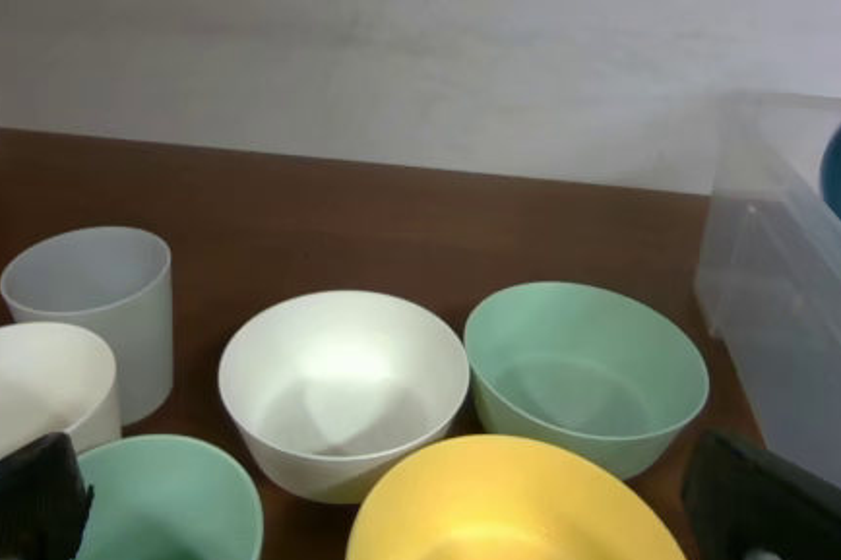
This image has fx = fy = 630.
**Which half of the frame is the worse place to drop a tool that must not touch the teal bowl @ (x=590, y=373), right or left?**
right

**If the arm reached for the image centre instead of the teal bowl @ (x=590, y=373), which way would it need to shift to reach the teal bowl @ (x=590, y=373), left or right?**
right

